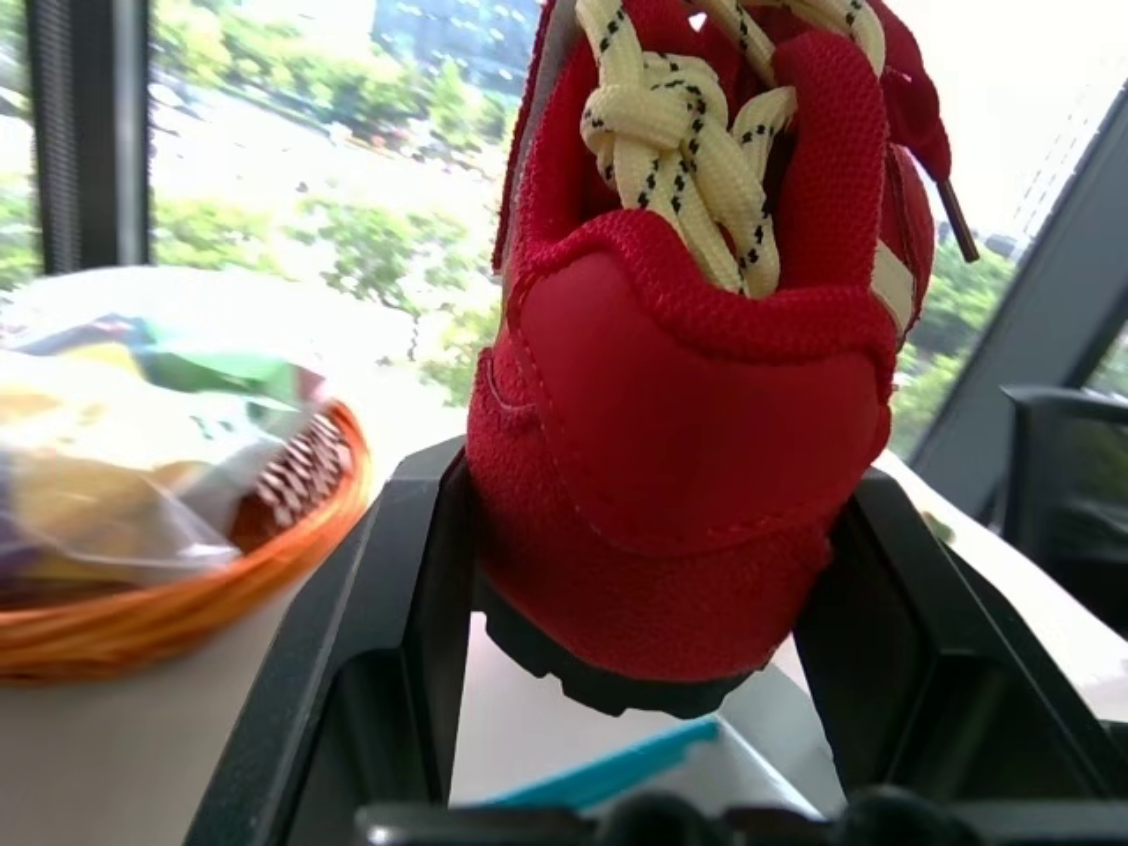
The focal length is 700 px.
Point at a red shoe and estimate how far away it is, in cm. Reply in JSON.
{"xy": [682, 386], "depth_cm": 6.3}
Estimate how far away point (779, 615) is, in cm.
8.2
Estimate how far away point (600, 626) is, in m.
0.081
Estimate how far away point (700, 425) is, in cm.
6.4
